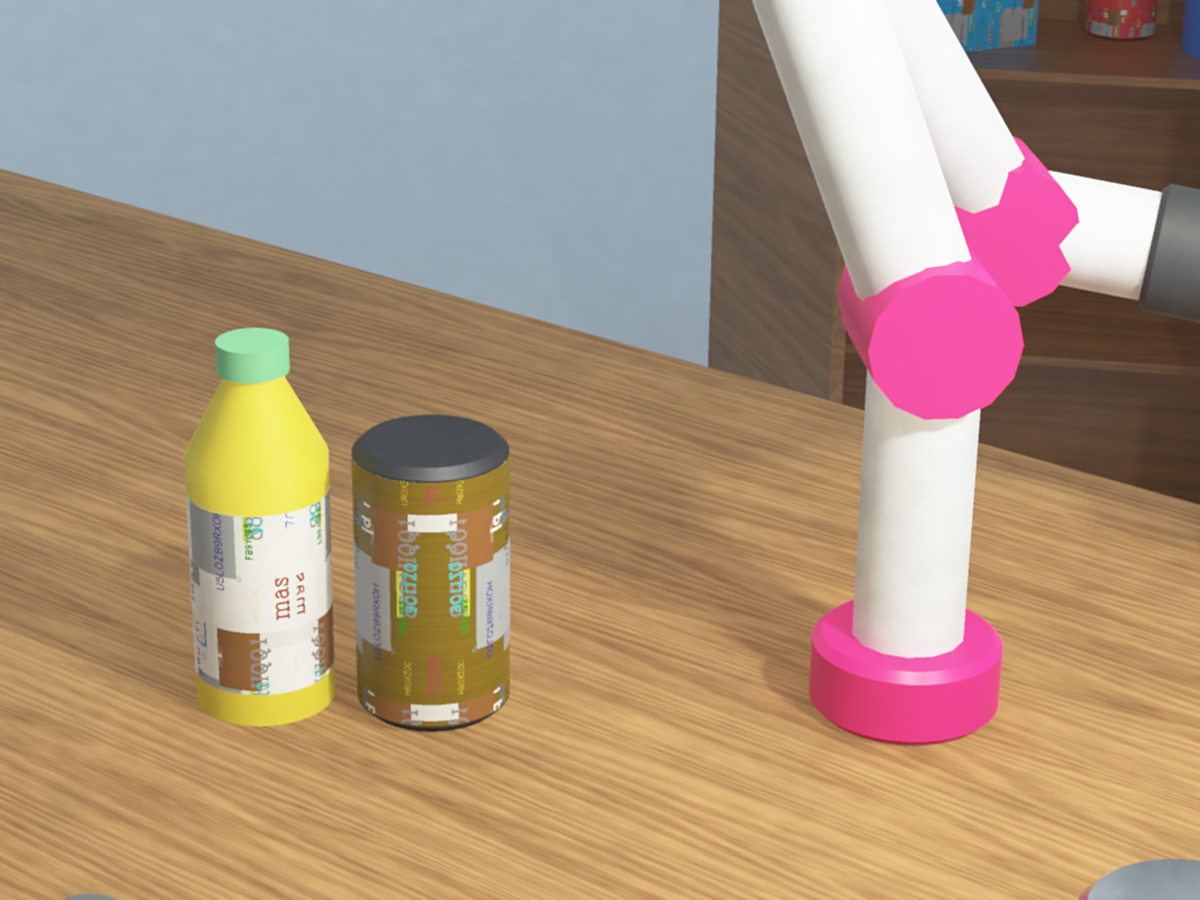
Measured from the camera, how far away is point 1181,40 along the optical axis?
2.79m

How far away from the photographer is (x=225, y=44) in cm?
521.8

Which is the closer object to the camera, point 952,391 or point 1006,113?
point 952,391

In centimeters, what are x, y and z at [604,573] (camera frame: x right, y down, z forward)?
(0.2, 5.9, 126.8)

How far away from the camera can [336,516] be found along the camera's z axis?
4.348ft

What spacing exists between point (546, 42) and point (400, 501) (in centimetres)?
427.1

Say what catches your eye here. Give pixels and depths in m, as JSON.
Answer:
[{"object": "can", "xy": [432, 571], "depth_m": 1.089}]

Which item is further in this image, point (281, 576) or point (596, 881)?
point (281, 576)

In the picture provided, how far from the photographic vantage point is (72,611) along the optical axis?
1.22 meters

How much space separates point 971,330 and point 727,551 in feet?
0.91

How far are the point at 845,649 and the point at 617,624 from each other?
136 mm

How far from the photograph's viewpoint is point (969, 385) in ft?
3.47

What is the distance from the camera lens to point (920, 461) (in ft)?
3.54

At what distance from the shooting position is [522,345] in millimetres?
1553

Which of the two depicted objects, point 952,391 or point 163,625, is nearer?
point 952,391

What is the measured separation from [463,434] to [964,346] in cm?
21.3

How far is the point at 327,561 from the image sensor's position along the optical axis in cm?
112.0

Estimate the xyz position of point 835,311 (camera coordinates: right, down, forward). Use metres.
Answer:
(0.223, -0.131, 2.501)
